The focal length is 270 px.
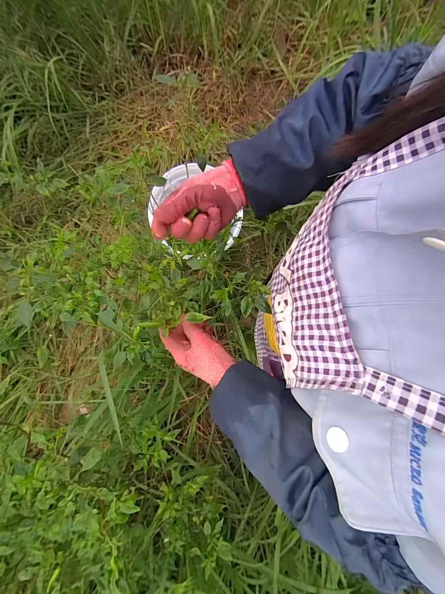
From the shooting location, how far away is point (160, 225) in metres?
0.343

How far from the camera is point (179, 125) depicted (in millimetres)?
1129

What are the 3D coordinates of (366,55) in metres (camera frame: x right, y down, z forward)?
(0.158, -0.265, 0.295)

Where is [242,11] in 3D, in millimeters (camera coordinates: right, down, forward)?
(87, -1241, 1166)

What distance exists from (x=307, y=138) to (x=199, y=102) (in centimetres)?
107.6

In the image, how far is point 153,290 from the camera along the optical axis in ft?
1.774

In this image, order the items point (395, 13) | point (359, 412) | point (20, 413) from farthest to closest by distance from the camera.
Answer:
point (395, 13), point (20, 413), point (359, 412)

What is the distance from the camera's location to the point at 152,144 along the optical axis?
44.42 inches

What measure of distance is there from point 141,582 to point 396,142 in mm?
996

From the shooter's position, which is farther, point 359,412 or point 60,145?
point 60,145

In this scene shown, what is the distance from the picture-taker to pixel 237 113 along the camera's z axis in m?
1.205

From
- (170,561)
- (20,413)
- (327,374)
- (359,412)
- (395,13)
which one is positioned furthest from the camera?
(395,13)

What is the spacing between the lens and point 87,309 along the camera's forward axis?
0.488 meters

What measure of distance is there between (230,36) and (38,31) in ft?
2.497

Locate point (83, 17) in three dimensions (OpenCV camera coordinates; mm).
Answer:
(-545, -1097, 1053)

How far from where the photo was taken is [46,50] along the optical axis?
1.068 m

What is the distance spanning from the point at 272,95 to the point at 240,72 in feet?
0.560

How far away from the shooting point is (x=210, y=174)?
332 mm

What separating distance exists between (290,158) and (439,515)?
1.104 feet

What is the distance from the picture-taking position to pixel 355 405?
0.182m

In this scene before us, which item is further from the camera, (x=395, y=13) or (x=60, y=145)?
(x=395, y=13)

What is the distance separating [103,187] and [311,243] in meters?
0.562

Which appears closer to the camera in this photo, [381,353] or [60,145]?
[381,353]
